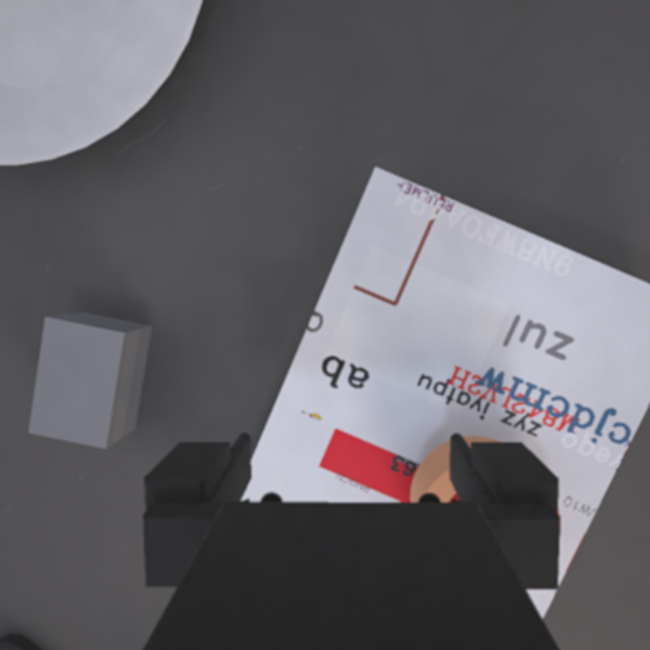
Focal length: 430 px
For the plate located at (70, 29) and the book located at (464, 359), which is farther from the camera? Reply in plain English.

Seen from the camera, of the plate located at (70, 29) and the book located at (464, 359) the further one is the plate.

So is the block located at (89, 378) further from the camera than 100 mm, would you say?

Yes

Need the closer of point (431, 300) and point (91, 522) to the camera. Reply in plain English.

Between point (431, 300) and point (91, 522), the one more in the foreground is point (431, 300).

